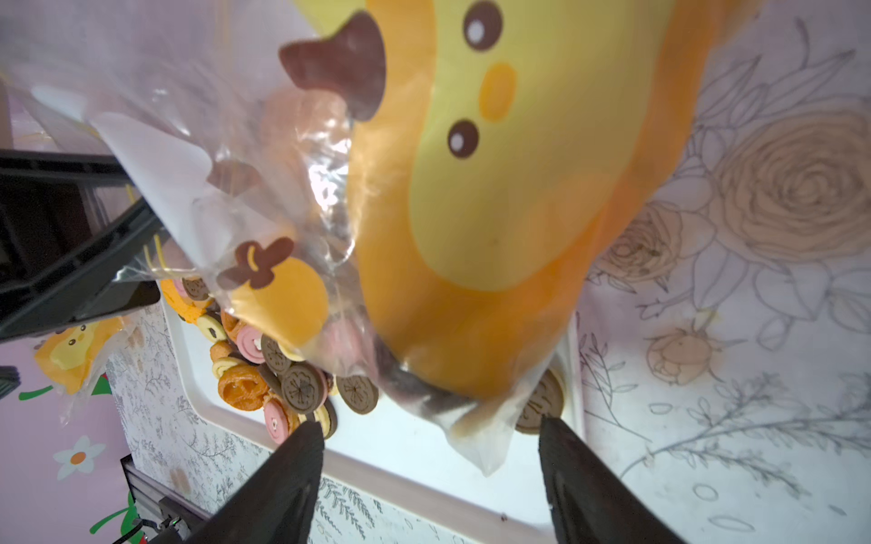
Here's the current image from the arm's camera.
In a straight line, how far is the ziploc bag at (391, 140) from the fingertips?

roughly 8.2 cm

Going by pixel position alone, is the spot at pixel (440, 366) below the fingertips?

no

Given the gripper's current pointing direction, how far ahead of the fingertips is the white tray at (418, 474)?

roughly 4.7 cm

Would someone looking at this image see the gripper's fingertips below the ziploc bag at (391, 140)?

yes

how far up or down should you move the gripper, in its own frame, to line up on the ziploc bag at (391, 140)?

8.0 cm up

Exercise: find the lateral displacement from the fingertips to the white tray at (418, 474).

0.7 cm to the left

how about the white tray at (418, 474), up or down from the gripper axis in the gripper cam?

down

